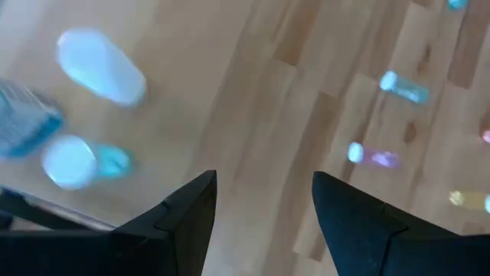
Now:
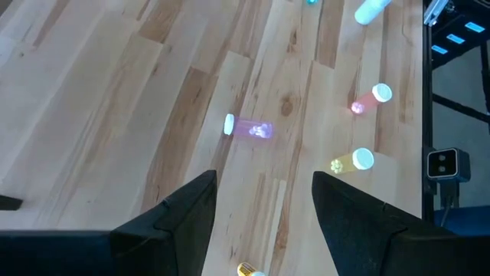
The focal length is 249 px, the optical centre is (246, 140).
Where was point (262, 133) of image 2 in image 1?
[384, 161]
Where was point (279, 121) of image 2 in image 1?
[400, 148]
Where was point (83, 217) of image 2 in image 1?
[233, 224]
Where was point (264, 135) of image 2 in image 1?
[386, 163]
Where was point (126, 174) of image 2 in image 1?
[265, 192]
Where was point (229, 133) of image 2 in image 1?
[353, 160]
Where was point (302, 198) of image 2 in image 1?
hidden
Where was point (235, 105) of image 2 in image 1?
[359, 131]
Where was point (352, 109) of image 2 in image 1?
[484, 138]
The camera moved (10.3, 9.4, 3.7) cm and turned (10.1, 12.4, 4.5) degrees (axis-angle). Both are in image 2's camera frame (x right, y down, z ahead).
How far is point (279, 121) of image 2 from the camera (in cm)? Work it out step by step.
Same point in image 1: (400, 148)
Lens distortion: small
Without the rotation = (400, 148) rotated by (-10.1, -12.4, -4.5) degrees = (337, 180)
Parallax in y = 180 - 121 = 59 px
Pixels from centre = 180 - 140 = 40 px
Depth = (focal length × move down - pixels from centre × move ahead) / parallax = (249 × 9.4 - 40 × 3.7) / 59 = (2340.6 - 148) / 59 = 2192.6 / 59 = 37.2 cm
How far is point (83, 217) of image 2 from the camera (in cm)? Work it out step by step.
Same point in image 1: (233, 224)
Lens distortion: small
Without the rotation = (233, 224) rotated by (-10.1, -12.4, -4.5) degrees = (183, 284)
Parallax in x = 183 - 83 = 100 px
Pixels from centre = 183 - 246 = -63 px
Depth = (focal length × move right - pixels from centre × move ahead) / parallax = (249 × 10.3 - (-63) × 3.7) / 100 = (2564.7 - (-233.1)) / 100 = 2797.8 / 100 = 28.0 cm
